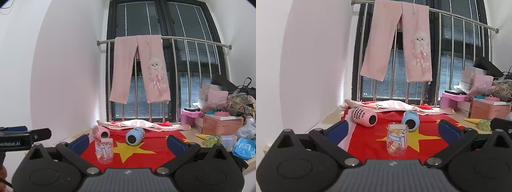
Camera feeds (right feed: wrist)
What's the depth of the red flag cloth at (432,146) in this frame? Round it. Somewhere near 46 cm.
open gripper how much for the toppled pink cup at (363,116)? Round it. roughly 8 cm
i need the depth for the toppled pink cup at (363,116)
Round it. Close to 61 cm.
